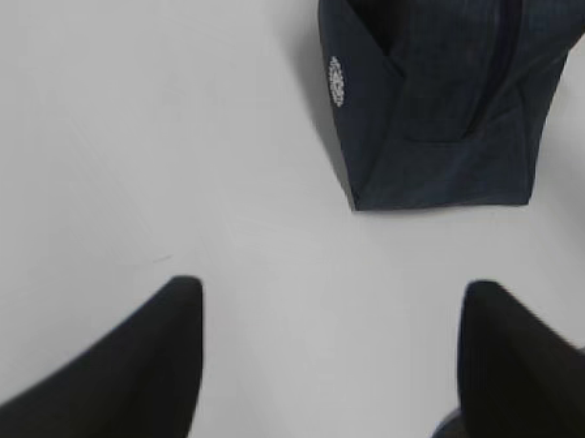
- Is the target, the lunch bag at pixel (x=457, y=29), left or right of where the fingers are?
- right
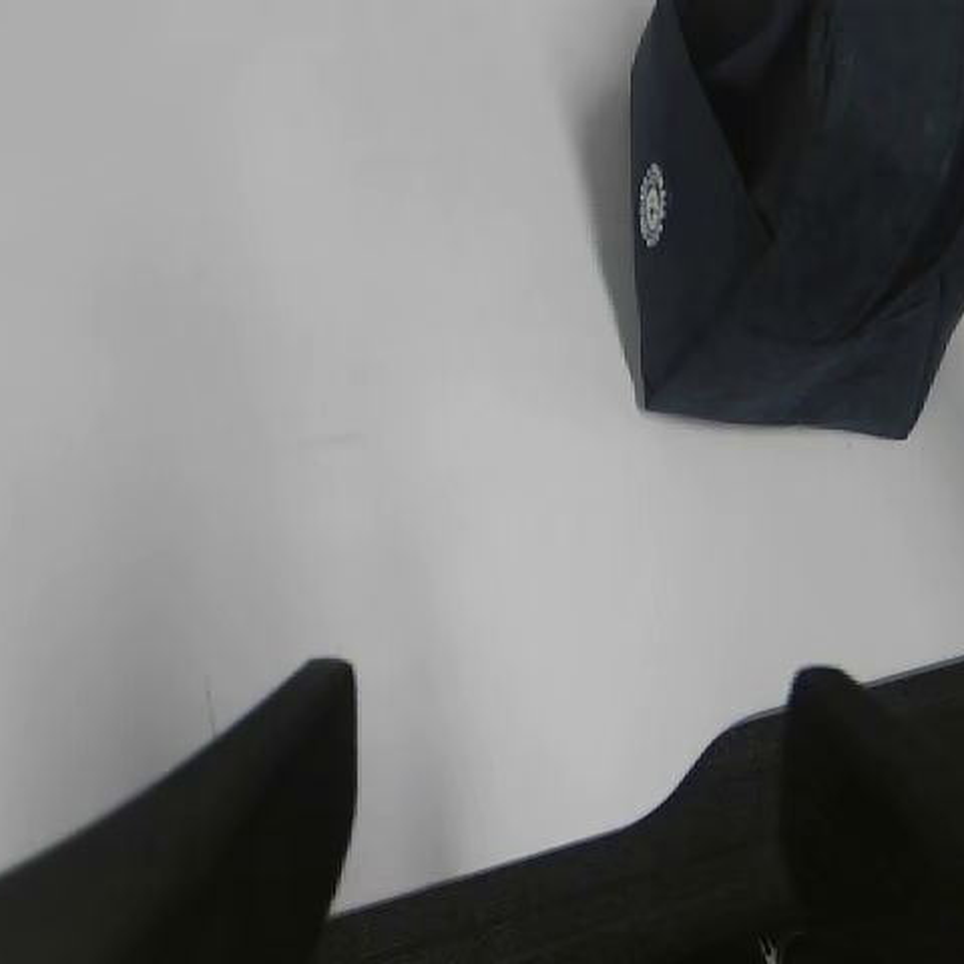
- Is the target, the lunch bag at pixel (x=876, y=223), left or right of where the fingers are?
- right
